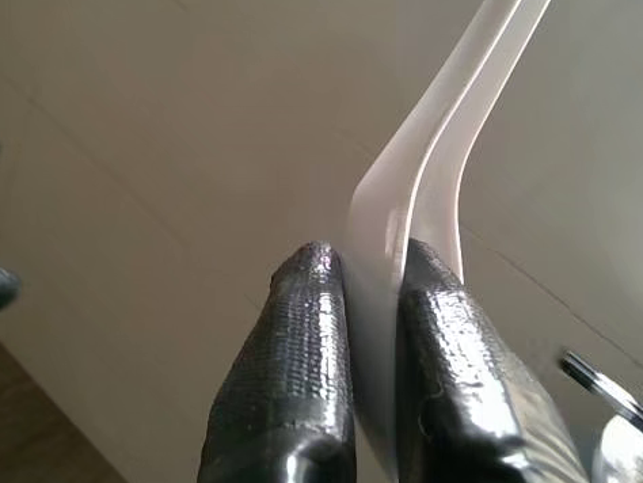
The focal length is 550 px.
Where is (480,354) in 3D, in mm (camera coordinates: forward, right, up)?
(64, 18, -13)

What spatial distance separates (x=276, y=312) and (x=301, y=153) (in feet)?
1.555

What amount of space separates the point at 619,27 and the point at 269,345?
1.409ft

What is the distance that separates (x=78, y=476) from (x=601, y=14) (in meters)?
0.916

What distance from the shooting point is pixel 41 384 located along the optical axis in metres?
0.900

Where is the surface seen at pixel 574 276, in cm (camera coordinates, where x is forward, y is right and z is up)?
(45.6, 20.8, -2.8)

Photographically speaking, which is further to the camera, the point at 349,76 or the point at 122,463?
the point at 122,463

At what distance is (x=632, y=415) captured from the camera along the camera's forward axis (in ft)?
0.870

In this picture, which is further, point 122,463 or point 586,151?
point 122,463

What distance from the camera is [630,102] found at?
404mm

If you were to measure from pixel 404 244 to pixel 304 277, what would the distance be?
1.6cm

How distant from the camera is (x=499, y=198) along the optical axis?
0.466 meters

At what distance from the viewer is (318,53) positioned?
0.500 metres

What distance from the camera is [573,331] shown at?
0.469 metres

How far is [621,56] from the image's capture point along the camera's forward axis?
0.398m

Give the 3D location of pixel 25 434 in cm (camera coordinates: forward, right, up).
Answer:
(86.3, -46.7, -30.4)

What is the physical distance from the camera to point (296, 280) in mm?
75

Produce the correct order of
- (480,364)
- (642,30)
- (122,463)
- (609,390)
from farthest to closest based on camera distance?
1. (122,463)
2. (642,30)
3. (609,390)
4. (480,364)

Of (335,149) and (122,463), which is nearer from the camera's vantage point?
(335,149)

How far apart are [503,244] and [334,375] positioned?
44.2 centimetres

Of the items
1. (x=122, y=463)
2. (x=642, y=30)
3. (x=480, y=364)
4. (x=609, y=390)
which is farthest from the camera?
(x=122, y=463)

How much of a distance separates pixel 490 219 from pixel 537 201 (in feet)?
0.135

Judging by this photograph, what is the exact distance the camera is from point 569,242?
1.479 feet
